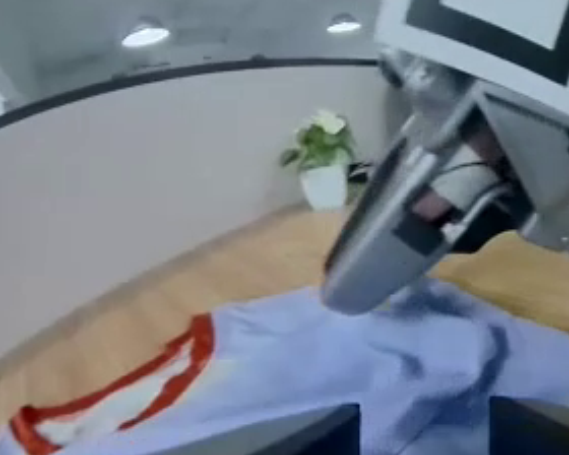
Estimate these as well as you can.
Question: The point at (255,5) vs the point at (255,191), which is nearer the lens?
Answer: the point at (255,191)

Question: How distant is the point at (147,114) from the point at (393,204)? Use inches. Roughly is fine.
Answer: 16 inches

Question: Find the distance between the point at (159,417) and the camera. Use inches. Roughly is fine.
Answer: 7 inches

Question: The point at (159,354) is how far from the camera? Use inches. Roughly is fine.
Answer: 10 inches

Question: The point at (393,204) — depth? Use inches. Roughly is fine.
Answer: 5 inches

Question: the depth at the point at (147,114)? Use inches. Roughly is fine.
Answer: 17 inches

